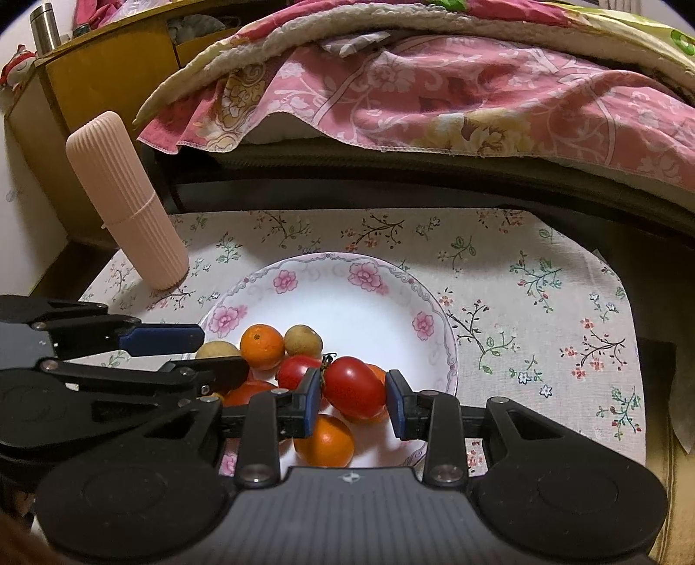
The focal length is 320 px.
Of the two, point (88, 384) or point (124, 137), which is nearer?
point (88, 384)

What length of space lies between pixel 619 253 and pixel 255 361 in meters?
0.323

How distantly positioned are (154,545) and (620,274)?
1.147 ft

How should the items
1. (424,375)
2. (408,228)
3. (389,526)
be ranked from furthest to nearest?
(408,228)
(424,375)
(389,526)

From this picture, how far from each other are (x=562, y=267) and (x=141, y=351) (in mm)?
301

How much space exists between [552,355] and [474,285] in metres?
0.083

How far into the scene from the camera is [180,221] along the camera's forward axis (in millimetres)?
365

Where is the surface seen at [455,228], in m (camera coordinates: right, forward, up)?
(0.088, 0.260, 0.062)

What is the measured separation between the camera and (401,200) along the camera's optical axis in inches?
10.68

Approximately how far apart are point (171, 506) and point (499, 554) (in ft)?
0.177

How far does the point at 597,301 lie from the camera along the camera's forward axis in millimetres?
205

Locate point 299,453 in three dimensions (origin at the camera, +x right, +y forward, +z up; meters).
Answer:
(-0.028, 0.160, -0.082)

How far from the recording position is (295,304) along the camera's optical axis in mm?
246

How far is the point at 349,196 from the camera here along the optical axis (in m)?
0.288

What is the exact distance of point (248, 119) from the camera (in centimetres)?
26.1

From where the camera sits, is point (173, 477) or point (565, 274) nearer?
point (173, 477)

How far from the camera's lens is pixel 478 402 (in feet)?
0.608

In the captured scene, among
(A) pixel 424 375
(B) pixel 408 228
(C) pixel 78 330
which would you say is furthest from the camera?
(B) pixel 408 228

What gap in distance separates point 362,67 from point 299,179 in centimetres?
12.0

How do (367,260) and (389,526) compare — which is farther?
(367,260)

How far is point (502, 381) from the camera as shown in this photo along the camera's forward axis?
0.625 ft

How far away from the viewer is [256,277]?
242mm

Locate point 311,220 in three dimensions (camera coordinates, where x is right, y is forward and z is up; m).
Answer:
(-0.039, 0.312, 0.080)
